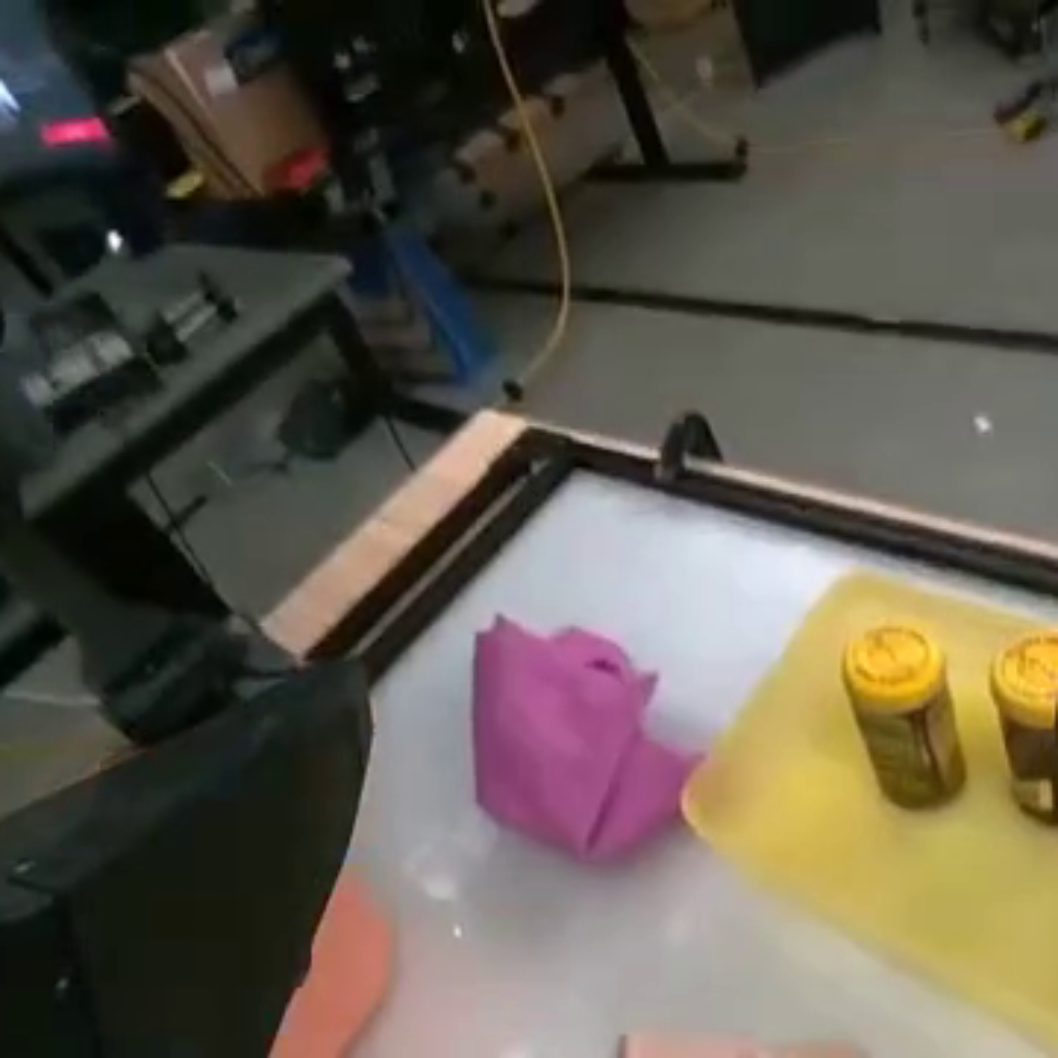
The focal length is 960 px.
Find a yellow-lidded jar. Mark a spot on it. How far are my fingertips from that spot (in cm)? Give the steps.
Where the fingertips would meet: at (727, 693), depth ≈ 10.9 cm
Yellow-lidded jar: at (889, 665), depth ≈ 46.8 cm
Forward = object depth − fingertip depth = 46.8 − 10.9 = 35.9 cm
Right of the fingertips ≈ 11.4 cm
Down from the fingertips ≈ 4.8 cm
Total distance = √(forward² + right² + down²) = √(35.9² + 11.4² + 4.8²) = 38.0 cm
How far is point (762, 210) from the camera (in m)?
3.028
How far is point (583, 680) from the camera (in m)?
0.618
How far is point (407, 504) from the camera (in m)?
0.930
